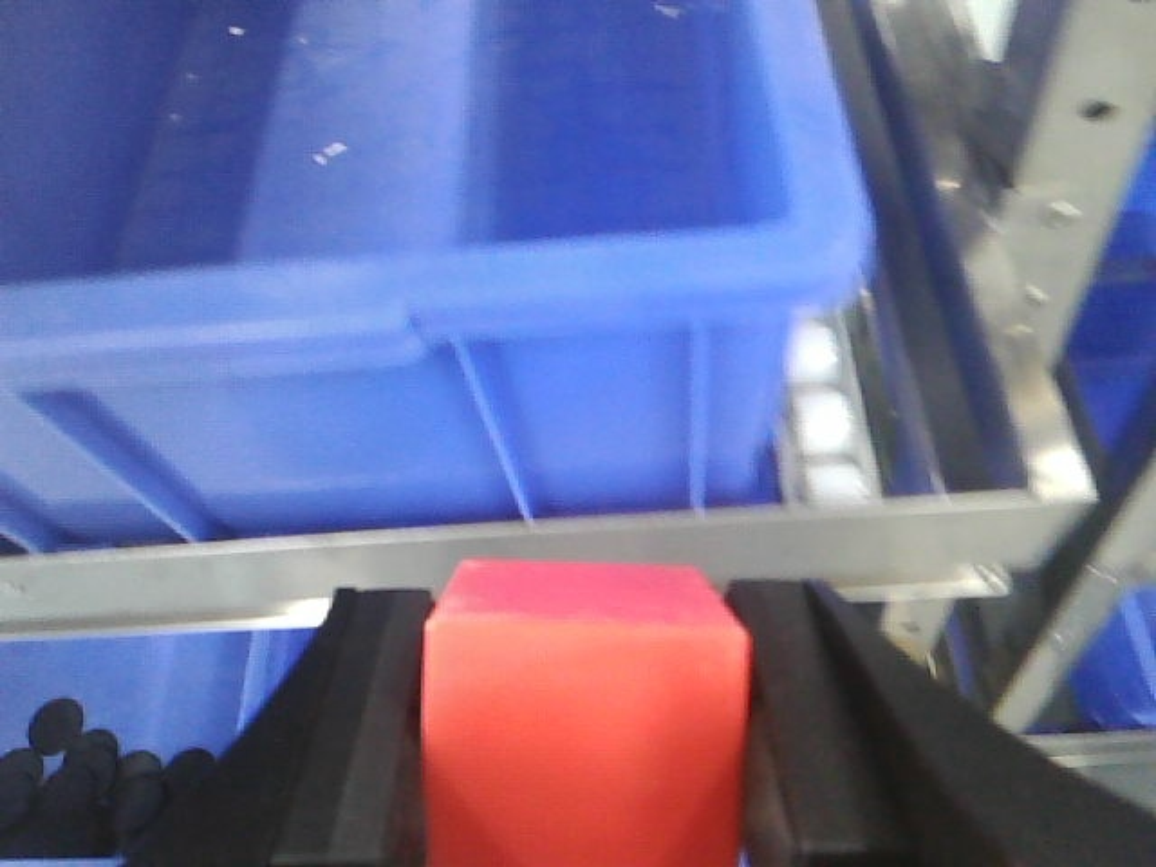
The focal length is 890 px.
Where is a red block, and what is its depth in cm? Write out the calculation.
Position in the image: (582, 707)
Edge pixels: (421, 713), (748, 713)
Size in pixels = 748 - 421 = 327 px
True size ≈ 3.5 cm
Depth = focal length · true size / size in pixels = 890 · 3.5 / 327 = 9.5 cm
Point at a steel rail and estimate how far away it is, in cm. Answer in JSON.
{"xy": [542, 540], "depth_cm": 35.7}
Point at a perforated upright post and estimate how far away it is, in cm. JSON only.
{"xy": [1068, 163], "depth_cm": 38.0}
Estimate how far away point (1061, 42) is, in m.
0.340
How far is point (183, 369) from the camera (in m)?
0.236
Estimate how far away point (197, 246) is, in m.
0.481
